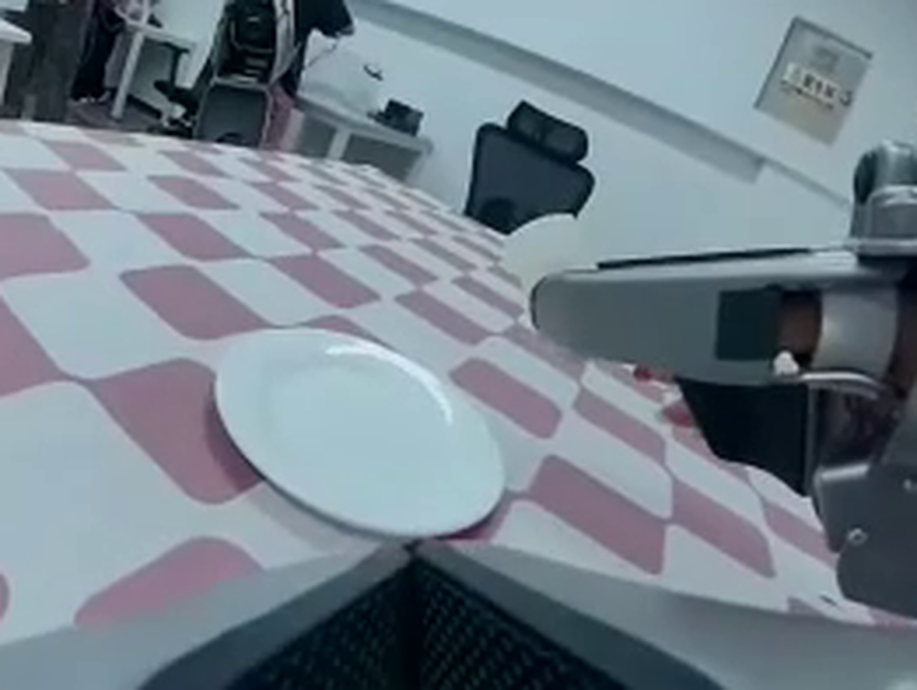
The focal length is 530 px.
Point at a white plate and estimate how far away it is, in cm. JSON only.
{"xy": [355, 432], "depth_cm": 25.8}
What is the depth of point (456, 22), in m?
2.943
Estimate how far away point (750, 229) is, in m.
2.443
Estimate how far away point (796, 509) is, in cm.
38.4
